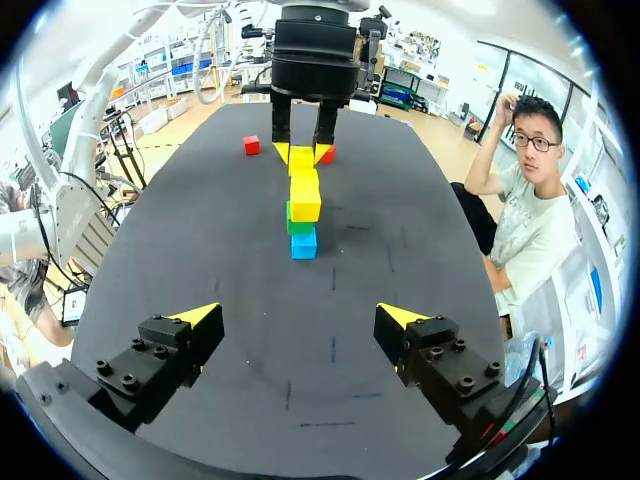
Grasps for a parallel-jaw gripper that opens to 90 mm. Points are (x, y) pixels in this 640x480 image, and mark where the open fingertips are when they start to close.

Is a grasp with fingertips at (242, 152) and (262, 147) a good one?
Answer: Yes

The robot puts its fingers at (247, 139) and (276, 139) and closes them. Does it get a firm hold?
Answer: No

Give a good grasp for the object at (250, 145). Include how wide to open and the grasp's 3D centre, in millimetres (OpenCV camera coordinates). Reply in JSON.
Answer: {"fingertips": [[240, 150], [263, 146]], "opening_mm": 52, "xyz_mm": [-120, -184, 422]}

